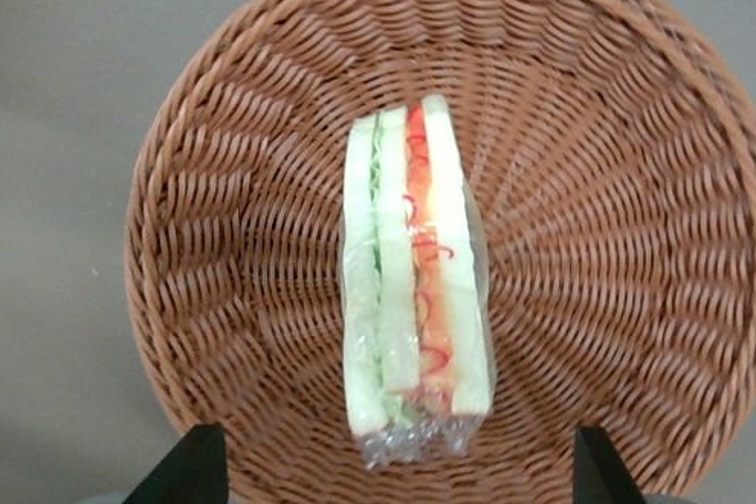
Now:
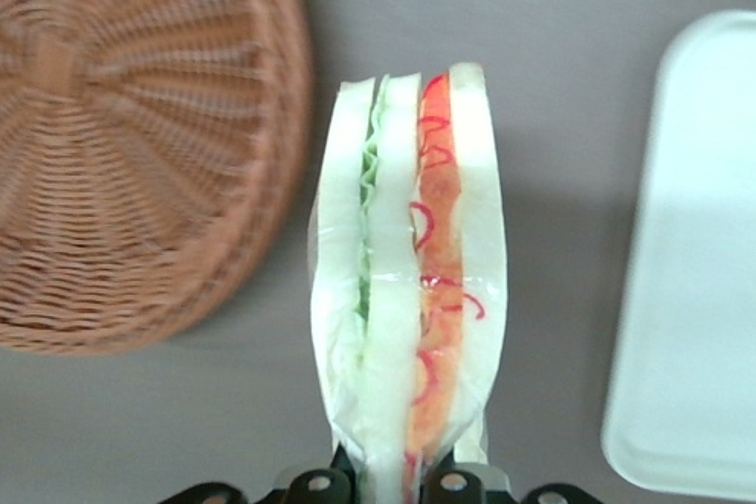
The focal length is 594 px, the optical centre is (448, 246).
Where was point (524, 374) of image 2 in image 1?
out of view
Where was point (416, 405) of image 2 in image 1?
moved
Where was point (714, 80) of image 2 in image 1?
out of view
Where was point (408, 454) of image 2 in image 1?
moved
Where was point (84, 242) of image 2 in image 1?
hidden
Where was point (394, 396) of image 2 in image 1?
moved
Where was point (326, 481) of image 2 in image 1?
on the gripper
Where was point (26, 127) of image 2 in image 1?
hidden
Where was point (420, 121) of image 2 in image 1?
moved
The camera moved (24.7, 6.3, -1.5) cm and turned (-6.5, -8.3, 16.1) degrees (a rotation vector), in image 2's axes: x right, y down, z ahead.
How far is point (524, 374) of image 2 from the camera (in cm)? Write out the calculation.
In image 1: out of view, so can't triangulate
Depth by eye ≈ 35.0 cm
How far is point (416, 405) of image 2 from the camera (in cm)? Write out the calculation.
In image 1: it moved, so can't triangulate
Depth by eye ≈ 12.9 cm
